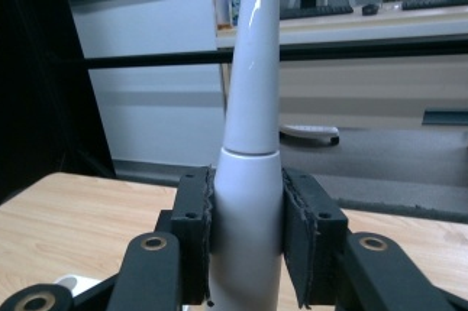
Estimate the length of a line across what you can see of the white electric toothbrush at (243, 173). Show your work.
Real size ≈ 1.8 cm
Edges: (216, 171), (280, 176)
Apparent size = √((280 - 216)² + (176 - 171)²) = 64 px
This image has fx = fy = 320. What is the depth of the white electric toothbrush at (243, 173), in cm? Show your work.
Depth = focal length · real size / apparent size = 320 · 1.8 / 64 = 9.0 cm
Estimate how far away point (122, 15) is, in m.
1.414
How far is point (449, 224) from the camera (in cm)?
39.2
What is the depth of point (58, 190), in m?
0.584
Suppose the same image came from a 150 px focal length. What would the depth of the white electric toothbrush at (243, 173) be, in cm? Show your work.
Depth = focal length · real size / apparent size = 150 · 1.8 / 64 = 4.2 cm
